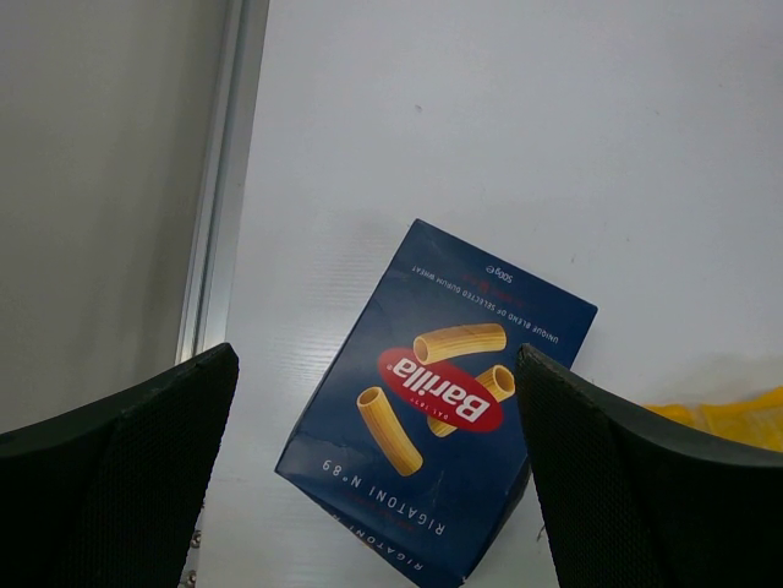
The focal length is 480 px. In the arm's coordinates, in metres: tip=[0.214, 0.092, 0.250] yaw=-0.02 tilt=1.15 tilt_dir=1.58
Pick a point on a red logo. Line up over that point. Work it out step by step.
Red logo: at (438, 388)
Spot straight below the gripper: (399, 392)
Gap right in the picture ≈ 0.025 m
Gap up in the picture ≈ 0.002 m
Picture right, in the arm's axes = (cos(yaw), sin(yaw)) = (cos(-0.02), sin(-0.02)) = (1.000, -0.020)
Picture up, in the arm's axes = (-sin(yaw), cos(yaw)) = (0.020, 1.000)
Move = gap right × picture right + gap up × picture up = 0.025 × (1.000, -0.020) + 0.002 × (0.020, 1.000) = (0.025, 0.002) m
Goal = tip + move = (0.214, 0.092) + (0.025, 0.002) = (0.239, 0.094) m
Length of the move = √(0.025² + 0.002²) = 0.025 m
Lined up before the move (within 0.02 m)? 0.025 ≥ 0.02, so no
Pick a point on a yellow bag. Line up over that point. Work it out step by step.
Yellow bag: at (754, 422)
Spot straight below the gripper: (399, 392)
Gap right in the picture ≈ 0.237 m
Gap up in the picture ≈ -0.016 m
Picture right, in the arm's axes = (cos(yaw), sin(yaw)) = (cos(-0.02), sin(-0.02)) = (1.000, -0.020)
Picture up, in the arm's axes = (-sin(yaw), cos(yaw)) = (0.020, 1.000)
Move = gap right × picture right + gap up × picture up = 0.237 × (1.000, -0.020) + (-0.016) × (0.020, 1.000) = (0.237, -0.021) m
Goal = tip + move = (0.214, 0.092) + (0.237, -0.021) = (0.451, 0.071) m
Length of the move = √(0.237² + (-0.021)²) = 0.238 m
Lined up before the move (within 0.02 m)? 0.238 ≥ 0.02, so no
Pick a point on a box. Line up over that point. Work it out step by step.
Box: at (406, 444)
Spot straight below the gripper: (399, 392)
Gap right in the picture ≈ 0.005 m
Gap up in the picture ≈ -0.032 m
Picture right, in the arm's axes = (cos(yaw), sin(yaw)) = (cos(-0.02), sin(-0.02)) = (1.000, -0.020)
Picture up, in the arm's axes = (-sin(yaw), cos(yaw)) = (0.020, 1.000)
Move = gap right × picture right + gap up × picture up = 0.005 × (1.000, -0.020) + (-0.032) × (0.020, 1.000) = (0.004, -0.032) m
Goal = tip + move = (0.214, 0.092) + (0.004, -0.032) = (0.218, 0.060) m
Length of the move = √(0.004² + (-0.032)²) = 0.032 m
Lined up before the move (within 0.02 m)? 0.032 ≥ 0.02, so no
